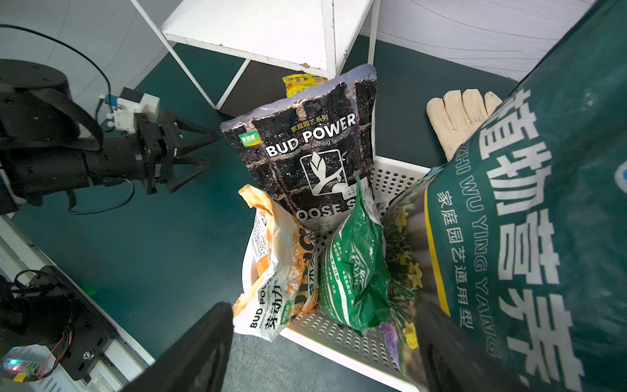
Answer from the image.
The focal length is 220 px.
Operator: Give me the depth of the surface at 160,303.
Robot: It's about 364 mm away.
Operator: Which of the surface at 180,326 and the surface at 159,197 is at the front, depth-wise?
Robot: Looks like the surface at 180,326.
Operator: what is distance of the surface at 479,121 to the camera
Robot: 414 mm or so.
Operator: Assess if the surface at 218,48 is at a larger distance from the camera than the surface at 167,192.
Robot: No
